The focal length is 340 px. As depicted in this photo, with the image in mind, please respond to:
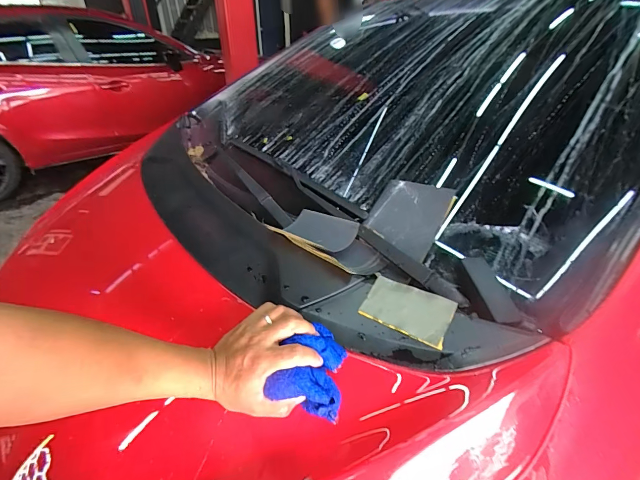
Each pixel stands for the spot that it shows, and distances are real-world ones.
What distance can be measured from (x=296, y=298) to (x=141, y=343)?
0.725 ft

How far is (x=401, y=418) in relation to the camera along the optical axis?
0.389 m

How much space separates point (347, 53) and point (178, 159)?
0.648 meters

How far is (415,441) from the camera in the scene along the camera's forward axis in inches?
14.78

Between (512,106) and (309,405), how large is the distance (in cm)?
68.4

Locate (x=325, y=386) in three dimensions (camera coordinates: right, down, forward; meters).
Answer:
(0.006, 0.173, 0.403)

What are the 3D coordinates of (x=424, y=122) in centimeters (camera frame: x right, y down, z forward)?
(23.5, -26.2, 76.0)

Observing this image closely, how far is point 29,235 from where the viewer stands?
3.658ft

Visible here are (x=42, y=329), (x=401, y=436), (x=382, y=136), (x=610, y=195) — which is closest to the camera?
(x=42, y=329)

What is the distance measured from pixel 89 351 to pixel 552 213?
643 millimetres

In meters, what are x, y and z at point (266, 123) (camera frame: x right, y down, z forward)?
(-0.171, -0.371, 1.078)

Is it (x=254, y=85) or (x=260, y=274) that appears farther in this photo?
(x=254, y=85)

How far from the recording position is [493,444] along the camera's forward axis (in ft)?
1.241

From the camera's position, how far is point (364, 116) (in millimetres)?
855

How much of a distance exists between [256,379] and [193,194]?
0.586m

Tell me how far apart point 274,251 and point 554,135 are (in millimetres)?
554

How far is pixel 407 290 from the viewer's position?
0.492 m

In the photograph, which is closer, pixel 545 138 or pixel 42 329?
pixel 42 329

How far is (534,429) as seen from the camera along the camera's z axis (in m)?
0.383

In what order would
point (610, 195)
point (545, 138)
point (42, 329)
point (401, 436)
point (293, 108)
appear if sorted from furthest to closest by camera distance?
point (293, 108) → point (545, 138) → point (610, 195) → point (401, 436) → point (42, 329)

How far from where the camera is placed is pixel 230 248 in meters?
0.654

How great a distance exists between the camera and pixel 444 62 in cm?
87.9

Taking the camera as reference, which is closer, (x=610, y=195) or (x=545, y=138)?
(x=610, y=195)
